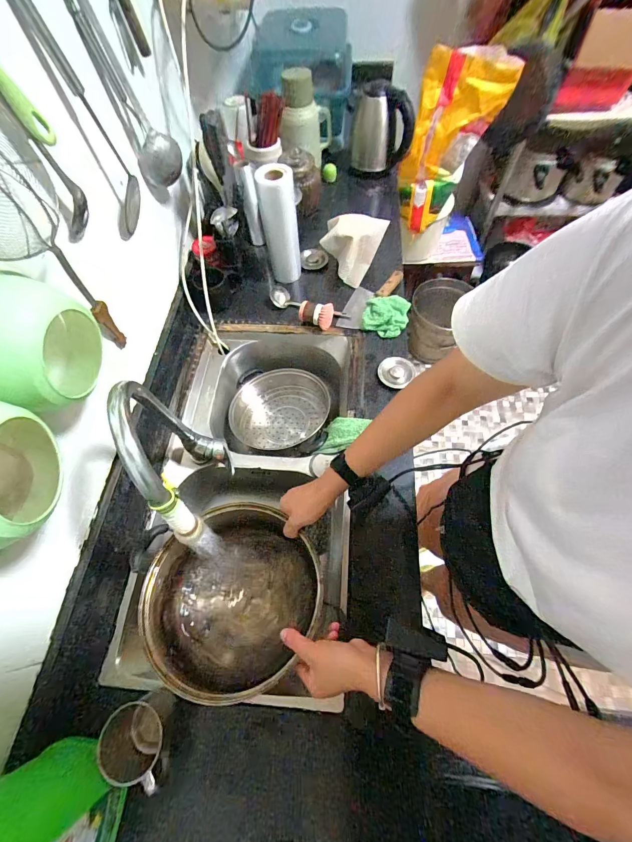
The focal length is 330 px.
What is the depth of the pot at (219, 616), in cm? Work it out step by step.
Edges: (230, 503), (229, 704)
Real span ≈ 31.4 cm
Span in the image = √((230 − 229)² + (704 − 503)²) = 201 px
Depth = focal length × real span / span in the image = 330 × 31.4 / 201 = 51.6 cm
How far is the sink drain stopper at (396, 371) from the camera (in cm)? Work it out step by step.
Edges: (376, 373), (416, 373)
Real span ≈ 9.0 cm
Span in the image = 416 − 376 = 40 px
Depth = focal length × real span / span in the image = 330 × 9.0 / 40 = 74.2 cm
